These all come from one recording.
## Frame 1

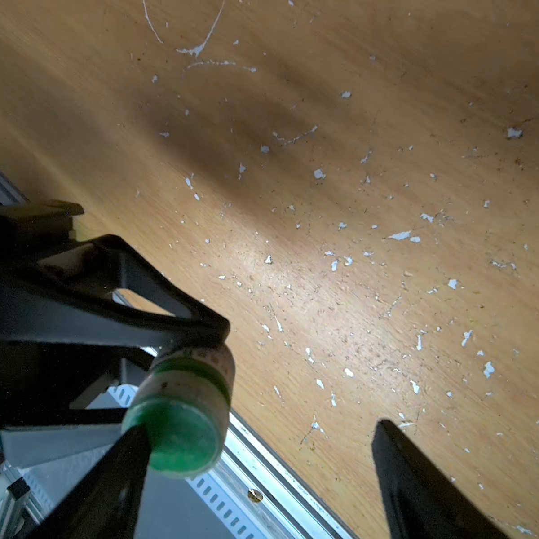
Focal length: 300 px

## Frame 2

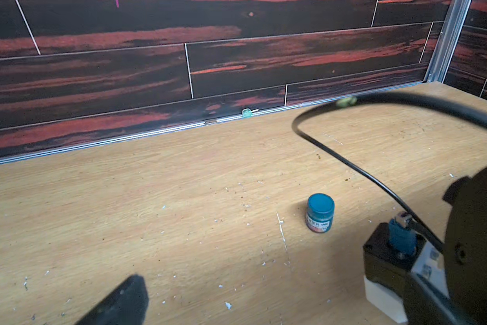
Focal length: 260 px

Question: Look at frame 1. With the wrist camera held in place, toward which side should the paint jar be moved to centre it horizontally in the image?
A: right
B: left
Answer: A

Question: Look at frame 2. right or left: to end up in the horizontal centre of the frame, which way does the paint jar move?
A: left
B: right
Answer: A

